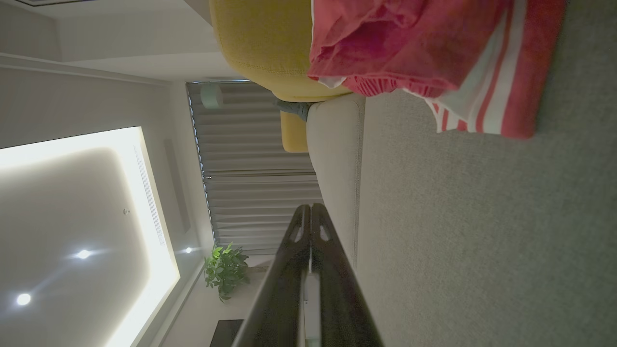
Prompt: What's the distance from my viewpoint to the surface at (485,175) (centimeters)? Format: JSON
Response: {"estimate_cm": 14.2}

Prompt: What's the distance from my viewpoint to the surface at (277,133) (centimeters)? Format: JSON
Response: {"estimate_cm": 375.9}

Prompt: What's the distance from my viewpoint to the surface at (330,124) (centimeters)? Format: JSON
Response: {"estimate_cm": 92.8}

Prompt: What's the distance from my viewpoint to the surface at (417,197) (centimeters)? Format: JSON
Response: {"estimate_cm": 21.6}

